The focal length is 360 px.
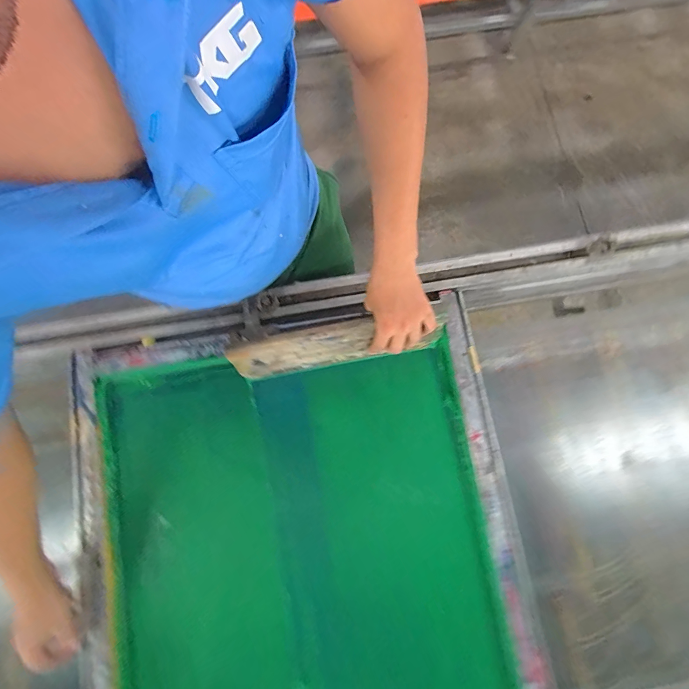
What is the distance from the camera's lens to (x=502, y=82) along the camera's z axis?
1.617m

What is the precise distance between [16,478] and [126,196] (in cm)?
40.3

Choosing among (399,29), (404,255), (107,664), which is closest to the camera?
(399,29)

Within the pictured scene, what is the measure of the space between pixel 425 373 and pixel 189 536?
0.471 meters

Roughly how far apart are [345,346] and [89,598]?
53.3 centimetres

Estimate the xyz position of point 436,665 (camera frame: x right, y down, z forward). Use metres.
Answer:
(0.138, 0.481, 0.541)

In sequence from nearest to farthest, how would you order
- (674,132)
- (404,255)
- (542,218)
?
(404,255) < (542,218) < (674,132)

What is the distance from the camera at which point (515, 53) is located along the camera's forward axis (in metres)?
1.619

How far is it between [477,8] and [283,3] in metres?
2.042

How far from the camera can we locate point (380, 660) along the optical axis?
1.789ft

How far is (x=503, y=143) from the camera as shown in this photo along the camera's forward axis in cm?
159.3

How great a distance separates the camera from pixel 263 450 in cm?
60.9

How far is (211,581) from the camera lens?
574mm

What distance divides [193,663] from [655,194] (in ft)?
6.740

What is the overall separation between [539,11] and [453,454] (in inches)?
82.18

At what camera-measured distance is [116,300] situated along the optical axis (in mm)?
617

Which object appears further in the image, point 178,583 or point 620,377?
point 620,377

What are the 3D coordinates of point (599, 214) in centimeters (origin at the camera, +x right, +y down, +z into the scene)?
(105.0, -53.3, 148.4)

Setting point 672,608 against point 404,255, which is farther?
point 672,608

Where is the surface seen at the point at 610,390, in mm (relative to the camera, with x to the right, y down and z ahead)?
(460, 80, 624)

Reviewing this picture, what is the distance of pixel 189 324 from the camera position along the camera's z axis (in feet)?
2.021

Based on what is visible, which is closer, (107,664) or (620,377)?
(107,664)

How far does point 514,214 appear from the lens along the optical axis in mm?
1457
